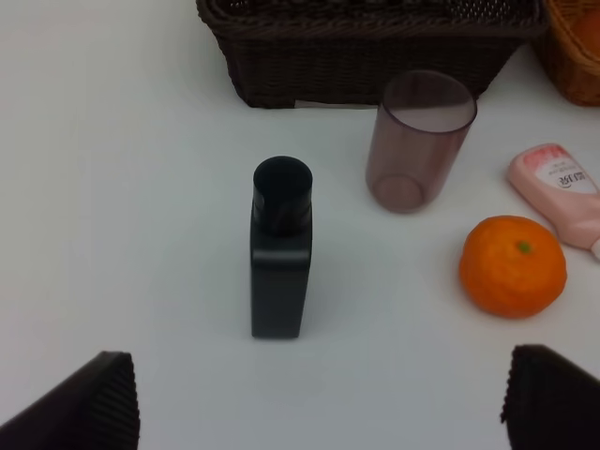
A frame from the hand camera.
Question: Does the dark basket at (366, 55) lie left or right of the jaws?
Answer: right

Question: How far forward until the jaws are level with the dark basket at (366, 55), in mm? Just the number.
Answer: 392

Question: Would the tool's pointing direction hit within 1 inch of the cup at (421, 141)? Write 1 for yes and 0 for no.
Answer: 0

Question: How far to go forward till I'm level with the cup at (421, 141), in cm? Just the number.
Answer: 27.6

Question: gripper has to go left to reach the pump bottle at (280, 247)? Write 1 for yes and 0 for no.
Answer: 1

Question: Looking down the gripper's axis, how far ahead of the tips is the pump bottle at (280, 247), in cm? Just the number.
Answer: 16.7

